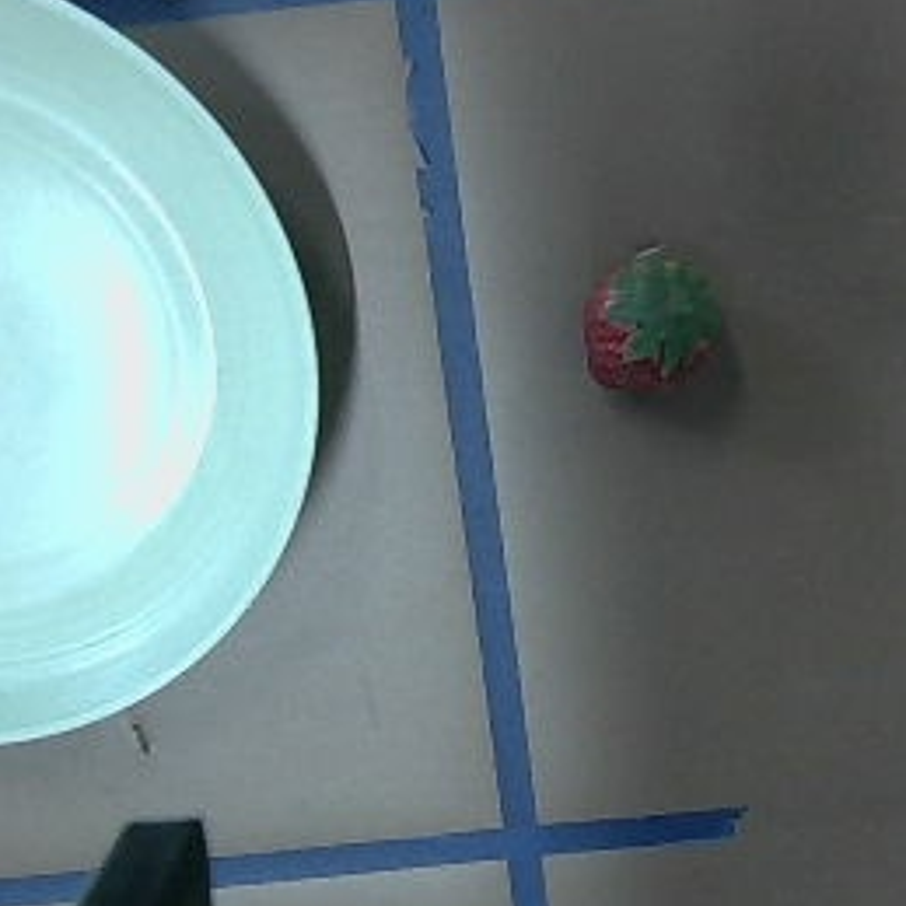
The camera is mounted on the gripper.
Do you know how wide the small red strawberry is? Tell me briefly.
Somewhere near 36mm.

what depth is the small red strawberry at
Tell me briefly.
About 384mm from the camera.

